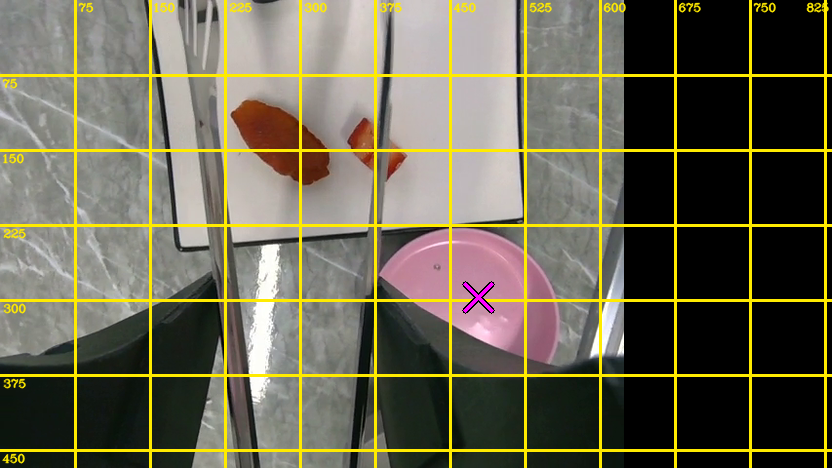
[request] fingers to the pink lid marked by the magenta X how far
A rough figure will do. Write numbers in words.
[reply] One hundred fifty-six millimetres.
